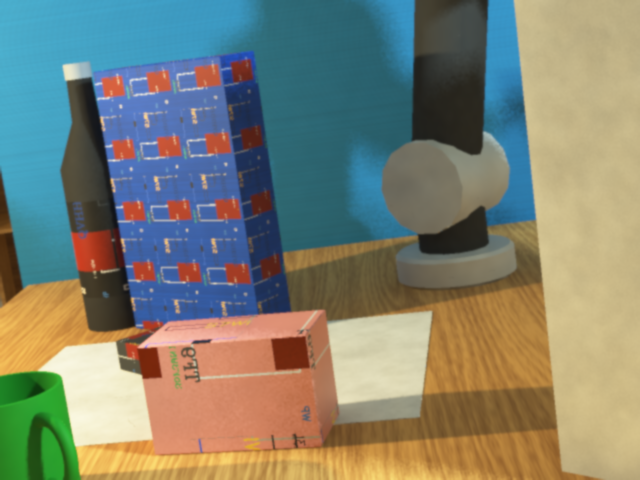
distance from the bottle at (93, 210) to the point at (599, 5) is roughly 74.4 cm
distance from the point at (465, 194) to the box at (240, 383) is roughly 47.6 cm
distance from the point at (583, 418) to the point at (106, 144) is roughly 69.2 cm
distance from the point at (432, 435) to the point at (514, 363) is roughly 16.8 cm
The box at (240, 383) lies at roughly 85.1 cm from the camera.
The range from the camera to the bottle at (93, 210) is 126.7 cm.
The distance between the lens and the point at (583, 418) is 72.7 cm.
